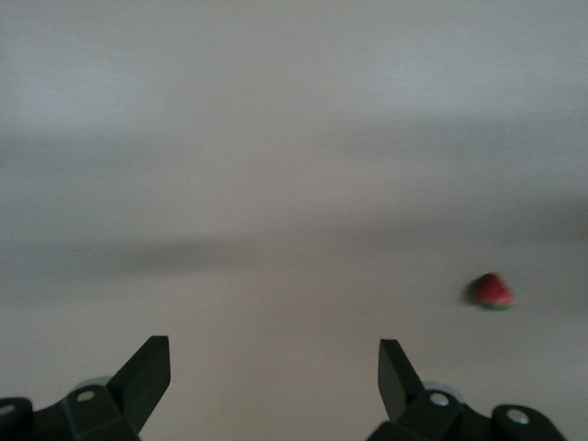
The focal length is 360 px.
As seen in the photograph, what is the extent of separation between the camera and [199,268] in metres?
0.335

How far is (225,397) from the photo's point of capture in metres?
0.380

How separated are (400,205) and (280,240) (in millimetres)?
116

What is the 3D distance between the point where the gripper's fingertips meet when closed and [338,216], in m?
0.187

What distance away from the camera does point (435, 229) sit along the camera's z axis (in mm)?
342

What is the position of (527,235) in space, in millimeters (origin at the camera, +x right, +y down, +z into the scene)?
(230, 11, 352)

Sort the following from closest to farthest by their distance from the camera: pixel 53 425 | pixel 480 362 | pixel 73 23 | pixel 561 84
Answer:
pixel 53 425
pixel 73 23
pixel 561 84
pixel 480 362

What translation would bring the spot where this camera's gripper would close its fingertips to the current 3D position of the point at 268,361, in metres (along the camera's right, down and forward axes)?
(-0.019, 0.081, 0.207)

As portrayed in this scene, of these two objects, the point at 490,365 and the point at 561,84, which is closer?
the point at 561,84

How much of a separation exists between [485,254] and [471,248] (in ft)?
0.055

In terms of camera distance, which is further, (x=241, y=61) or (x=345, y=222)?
(x=345, y=222)

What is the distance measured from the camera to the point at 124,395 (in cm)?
11.4

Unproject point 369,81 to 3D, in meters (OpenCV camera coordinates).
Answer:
(0.061, -0.120, 0.297)

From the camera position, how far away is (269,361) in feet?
1.218

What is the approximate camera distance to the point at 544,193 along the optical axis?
1.116ft

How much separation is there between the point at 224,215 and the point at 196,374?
0.176 m

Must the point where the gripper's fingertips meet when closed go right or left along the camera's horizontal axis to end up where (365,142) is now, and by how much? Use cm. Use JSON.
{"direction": "right", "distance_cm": 7.0}

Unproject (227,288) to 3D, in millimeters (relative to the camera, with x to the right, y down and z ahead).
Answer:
(-67, 62, 343)

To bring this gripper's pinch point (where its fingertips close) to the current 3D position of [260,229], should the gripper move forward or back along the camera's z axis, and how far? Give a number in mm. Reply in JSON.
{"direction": "forward", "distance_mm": 164}

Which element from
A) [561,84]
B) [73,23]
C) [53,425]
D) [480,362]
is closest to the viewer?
[53,425]

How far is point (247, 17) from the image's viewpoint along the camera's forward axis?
0.277 metres

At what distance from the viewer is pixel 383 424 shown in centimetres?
8.7

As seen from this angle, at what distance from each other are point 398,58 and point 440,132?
7.4 centimetres

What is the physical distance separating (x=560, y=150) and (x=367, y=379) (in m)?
0.298

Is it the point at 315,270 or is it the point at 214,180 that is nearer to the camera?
the point at 214,180

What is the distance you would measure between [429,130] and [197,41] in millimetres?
207

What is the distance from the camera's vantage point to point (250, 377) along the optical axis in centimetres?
37.5
